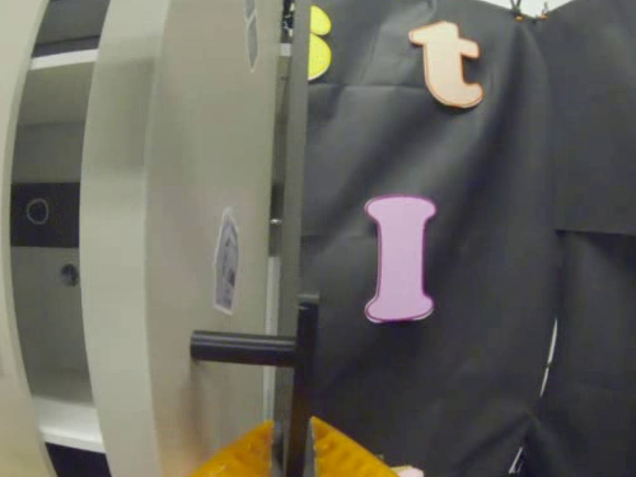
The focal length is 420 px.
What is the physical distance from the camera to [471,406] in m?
0.624

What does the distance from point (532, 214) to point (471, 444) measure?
0.476 meters

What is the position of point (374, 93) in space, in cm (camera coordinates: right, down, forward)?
(8.8, -24.8, 57.4)

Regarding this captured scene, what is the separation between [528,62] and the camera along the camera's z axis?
1.959ft

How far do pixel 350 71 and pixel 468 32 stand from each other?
0.241 metres

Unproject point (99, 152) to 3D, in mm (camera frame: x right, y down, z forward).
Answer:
(-57, -27, 94)

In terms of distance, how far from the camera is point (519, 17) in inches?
23.69

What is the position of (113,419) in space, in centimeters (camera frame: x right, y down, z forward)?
(-5.8, 5.8, 9.5)

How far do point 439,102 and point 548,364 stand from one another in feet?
1.799

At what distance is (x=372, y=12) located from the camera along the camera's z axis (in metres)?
0.568

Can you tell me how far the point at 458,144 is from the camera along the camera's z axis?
0.591 meters

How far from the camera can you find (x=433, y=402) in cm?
62.1

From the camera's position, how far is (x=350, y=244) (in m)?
0.583

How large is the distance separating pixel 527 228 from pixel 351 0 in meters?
0.507

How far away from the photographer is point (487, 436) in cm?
62.2

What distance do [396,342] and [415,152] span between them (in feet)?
1.084

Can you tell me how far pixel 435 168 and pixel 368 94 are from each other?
160 mm

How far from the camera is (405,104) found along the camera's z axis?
0.580 m
